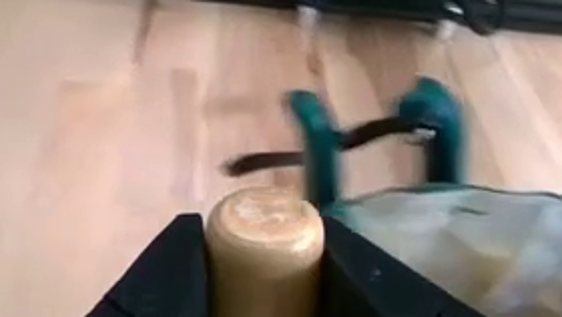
**The wooden handle @ column 263, row 293 — depth? Report lengths in cm. No need to be exact. Format: JSON**
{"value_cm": 9}

**please estimate depth for the point at column 53, row 267
Report lengths in cm. No need to be exact. Format: JSON**
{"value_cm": 31}

**So which is further, the point at column 187, row 173 or the point at column 139, row 65? Format: JSON**
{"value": "point at column 139, row 65"}

**closer to camera: the point at column 271, row 131 or the point at column 444, row 203? Format: JSON**
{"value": "point at column 444, row 203"}

